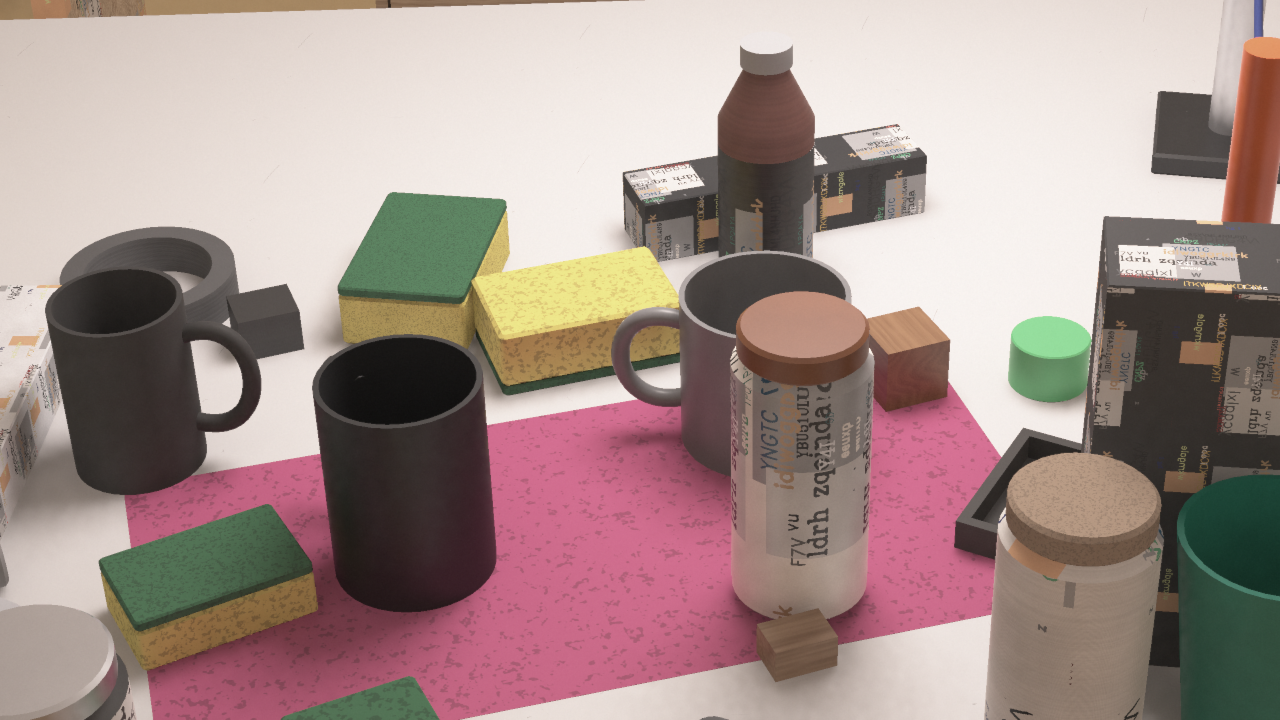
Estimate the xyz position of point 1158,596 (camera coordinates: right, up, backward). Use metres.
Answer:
(0.237, -0.108, -1.045)

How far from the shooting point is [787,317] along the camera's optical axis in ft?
3.426

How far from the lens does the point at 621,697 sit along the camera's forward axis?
106.0 cm

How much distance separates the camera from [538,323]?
4.137 ft

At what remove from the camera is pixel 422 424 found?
3.472 ft

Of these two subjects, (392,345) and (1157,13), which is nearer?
(392,345)

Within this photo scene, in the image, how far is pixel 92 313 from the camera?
1.213 m

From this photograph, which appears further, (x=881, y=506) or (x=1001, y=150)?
(x=1001, y=150)

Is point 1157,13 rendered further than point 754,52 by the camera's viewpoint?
Yes

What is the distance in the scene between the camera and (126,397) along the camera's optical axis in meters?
1.171

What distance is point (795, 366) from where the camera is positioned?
101.6 cm

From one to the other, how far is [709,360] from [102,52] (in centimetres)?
68.9

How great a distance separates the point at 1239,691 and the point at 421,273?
546 millimetres

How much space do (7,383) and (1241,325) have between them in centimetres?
64.9

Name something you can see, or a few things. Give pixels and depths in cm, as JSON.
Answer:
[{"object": "mug", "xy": [137, 379], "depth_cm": 116.7}, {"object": "box", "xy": [842, 191], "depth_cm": 140.5}]

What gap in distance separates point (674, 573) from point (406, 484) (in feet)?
0.489

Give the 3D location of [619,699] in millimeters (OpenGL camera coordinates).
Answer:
(-9, -157, -1059)

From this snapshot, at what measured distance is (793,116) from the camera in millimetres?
1293
